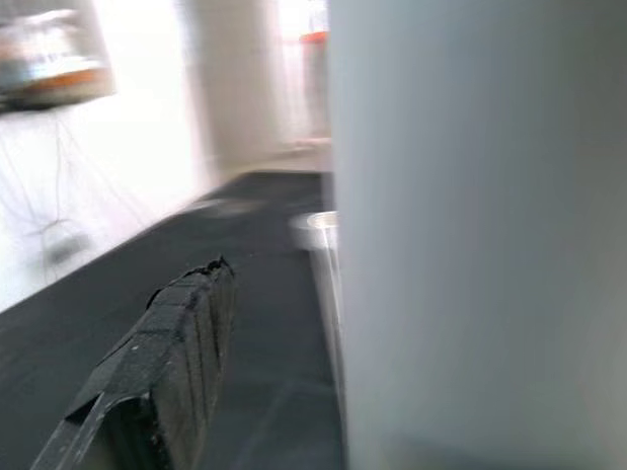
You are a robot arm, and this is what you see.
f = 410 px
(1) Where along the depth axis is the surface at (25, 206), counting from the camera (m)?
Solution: 0.779
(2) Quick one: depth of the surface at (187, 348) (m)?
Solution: 0.071
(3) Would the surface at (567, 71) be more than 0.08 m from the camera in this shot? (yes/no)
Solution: No
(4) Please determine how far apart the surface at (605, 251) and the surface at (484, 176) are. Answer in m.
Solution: 0.016
